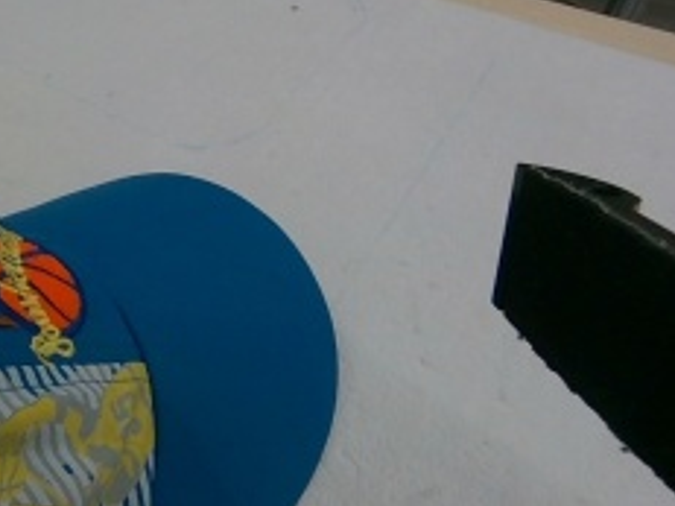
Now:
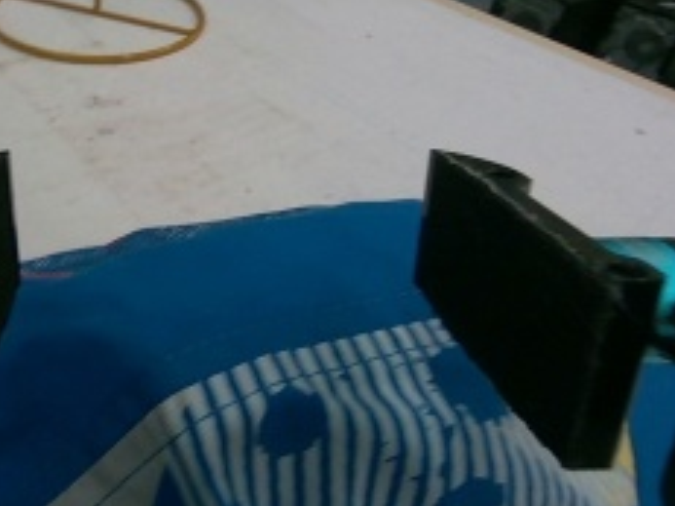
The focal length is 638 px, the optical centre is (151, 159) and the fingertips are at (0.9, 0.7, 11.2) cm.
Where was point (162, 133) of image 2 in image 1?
out of view
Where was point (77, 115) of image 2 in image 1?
out of view
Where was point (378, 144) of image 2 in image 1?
[29, 96]
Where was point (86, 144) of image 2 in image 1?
out of view
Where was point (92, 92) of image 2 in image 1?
out of view
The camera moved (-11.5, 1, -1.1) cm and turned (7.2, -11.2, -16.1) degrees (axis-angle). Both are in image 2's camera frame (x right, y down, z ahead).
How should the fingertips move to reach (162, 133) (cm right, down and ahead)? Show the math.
Match in image 1: out of view, so can't triangulate
Depth by eye ≈ 33.7 cm
Right of the camera = (x − centre x) × depth / focal length = (162 − 151) × 33.7 / 638 = 0.6 cm
Down from the camera = (y − centre y) × depth / focal length = (133 − 159) × 33.7 / 638 = -1.4 cm
From the fingertips = (right, down, depth) − fingertips = (0.6, -1.4, 33.7) − (0.9, 0.7, 11.2) = (-0.3, -2.1, 22.5) cm
Is that point where the fingertips would close? no
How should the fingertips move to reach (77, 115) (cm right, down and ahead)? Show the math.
Match in image 1: out of view, so can't triangulate
Depth by eye ≈ 34.6 cm
Right of the camera = (x − centre x) × depth / focal length = (77 − 151) × 34.6 / 638 = -4.0 cm
Down from the camera = (y − centre y) × depth / focal length = (115 − 159) × 34.6 / 638 = -2.4 cm
From the fingertips = (right, down, depth) − fingertips = (-4.0, -2.4, 34.6) − (0.9, 0.7, 11.2) = (-4.9, -3.1, 23.4) cm
Is that point where the fingertips would close? no
